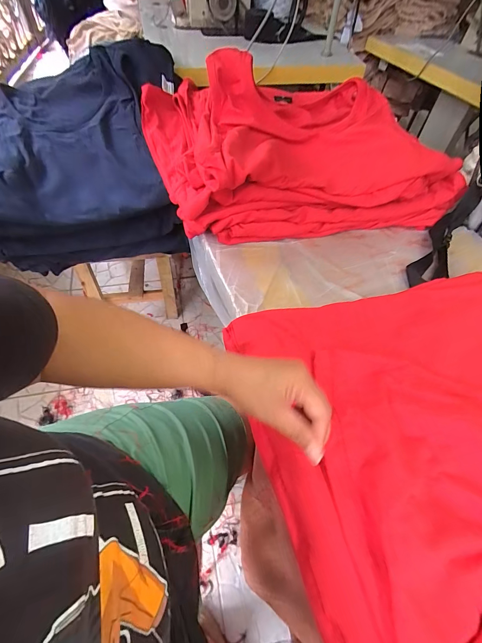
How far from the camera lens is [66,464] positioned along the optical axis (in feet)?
0.622

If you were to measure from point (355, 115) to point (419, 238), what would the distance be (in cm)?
28.4

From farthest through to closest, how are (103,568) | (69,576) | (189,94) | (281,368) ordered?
(189,94) > (281,368) > (103,568) > (69,576)

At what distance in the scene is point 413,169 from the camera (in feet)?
1.674

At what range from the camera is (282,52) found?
73.6 centimetres

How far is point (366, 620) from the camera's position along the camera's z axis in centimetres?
26.0

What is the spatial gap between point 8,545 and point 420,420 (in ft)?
1.186

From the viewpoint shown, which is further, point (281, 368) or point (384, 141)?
point (384, 141)

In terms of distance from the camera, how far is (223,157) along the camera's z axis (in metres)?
0.445

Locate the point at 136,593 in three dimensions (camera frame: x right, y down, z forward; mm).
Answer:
(-74, 193, 217)

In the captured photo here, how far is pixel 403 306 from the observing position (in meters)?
0.436

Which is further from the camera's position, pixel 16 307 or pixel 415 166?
pixel 415 166

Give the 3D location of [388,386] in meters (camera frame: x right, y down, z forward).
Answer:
(0.171, 0.076, 0.356)

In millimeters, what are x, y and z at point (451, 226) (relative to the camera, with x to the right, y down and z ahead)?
(374, -169, 544)

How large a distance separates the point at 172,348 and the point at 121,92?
1.976 feet

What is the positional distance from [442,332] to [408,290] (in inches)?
3.17

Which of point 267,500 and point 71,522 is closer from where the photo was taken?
point 71,522

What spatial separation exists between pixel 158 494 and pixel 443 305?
45.1cm

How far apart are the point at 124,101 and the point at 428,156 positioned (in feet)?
1.903

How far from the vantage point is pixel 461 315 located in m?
0.427

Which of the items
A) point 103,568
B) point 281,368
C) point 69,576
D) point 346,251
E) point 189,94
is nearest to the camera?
point 69,576

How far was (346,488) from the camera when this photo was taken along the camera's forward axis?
0.299m

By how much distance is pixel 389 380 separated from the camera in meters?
0.362
